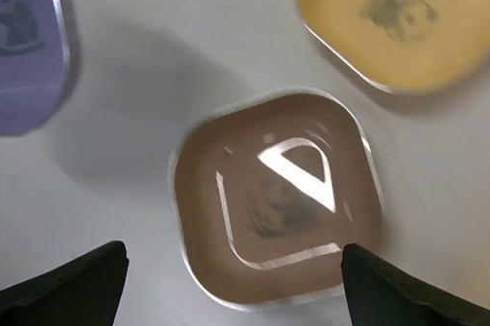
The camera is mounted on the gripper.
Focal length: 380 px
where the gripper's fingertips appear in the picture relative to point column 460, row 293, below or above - above
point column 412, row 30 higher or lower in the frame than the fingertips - higher
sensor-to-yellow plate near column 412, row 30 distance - 27.9 cm
